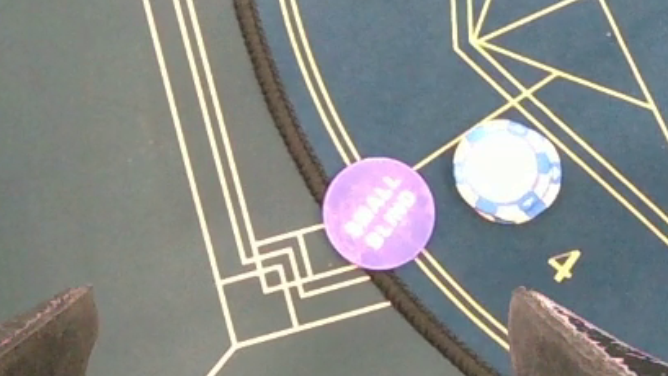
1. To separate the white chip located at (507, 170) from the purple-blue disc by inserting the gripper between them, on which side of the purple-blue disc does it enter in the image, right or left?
Right.
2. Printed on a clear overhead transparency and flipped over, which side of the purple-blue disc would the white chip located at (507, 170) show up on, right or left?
Left.
